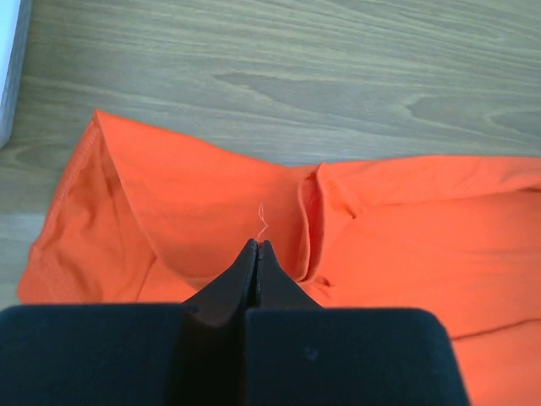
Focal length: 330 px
What's the depth to pixel (58, 30)?
A: 57cm
B: 37cm
C: 86cm
D: 25cm
D

Judging from the image, how far is pixel (297, 332) from pixel (58, 30)?
A: 9cm
B: 30cm
C: 17cm
B

Is pixel (297, 332) further away from the camera than pixel (174, 288)?
A: Yes
B: No
B

How far would I have to move to get from pixel (381, 179) to pixel (194, 97) in a straight line?
A: 36cm
B: 18cm
C: 9cm
D: 71cm
B

How much distance separates the camera from pixel (194, 97)?
A: 120cm
B: 44cm
C: 73cm
D: 27cm
D

Say the depth of pixel (254, 58).
A: 29cm
B: 52cm
C: 16cm
A

